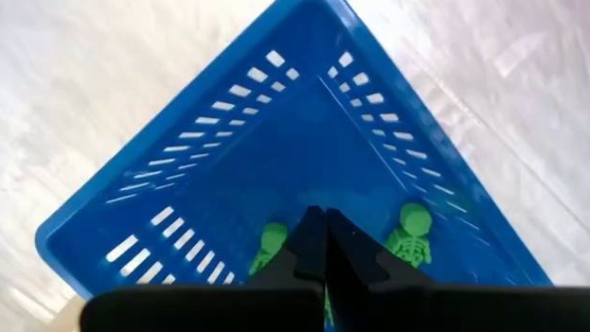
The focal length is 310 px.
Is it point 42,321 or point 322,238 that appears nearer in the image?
point 322,238

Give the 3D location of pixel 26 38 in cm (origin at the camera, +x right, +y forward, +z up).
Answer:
(-10.9, 12.6, 5.2)

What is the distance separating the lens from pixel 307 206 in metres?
0.138

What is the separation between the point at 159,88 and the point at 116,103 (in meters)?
0.021

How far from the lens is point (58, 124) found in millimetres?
131

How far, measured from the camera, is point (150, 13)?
0.383 ft

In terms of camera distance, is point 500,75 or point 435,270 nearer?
point 500,75

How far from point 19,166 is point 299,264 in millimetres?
145

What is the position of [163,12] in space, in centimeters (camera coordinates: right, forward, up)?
(-4.9, 11.6, 5.8)

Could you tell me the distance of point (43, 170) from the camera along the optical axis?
0.136 meters

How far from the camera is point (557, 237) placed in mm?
119

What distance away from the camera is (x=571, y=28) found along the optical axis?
0.337 feet

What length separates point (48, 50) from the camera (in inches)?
4.94

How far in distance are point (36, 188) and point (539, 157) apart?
20.9 centimetres

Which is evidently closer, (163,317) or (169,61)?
(163,317)

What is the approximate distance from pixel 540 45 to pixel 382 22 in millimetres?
55

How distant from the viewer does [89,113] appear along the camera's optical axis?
5.03 inches

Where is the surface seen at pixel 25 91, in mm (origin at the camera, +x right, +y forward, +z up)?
(-114, 130, 32)

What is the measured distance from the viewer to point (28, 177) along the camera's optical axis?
13.8 cm

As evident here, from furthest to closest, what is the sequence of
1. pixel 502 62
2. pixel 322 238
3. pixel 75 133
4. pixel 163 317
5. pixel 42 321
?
1. pixel 42 321
2. pixel 75 133
3. pixel 502 62
4. pixel 322 238
5. pixel 163 317

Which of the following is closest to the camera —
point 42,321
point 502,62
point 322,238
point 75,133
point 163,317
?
point 163,317

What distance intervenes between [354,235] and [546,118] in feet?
0.288
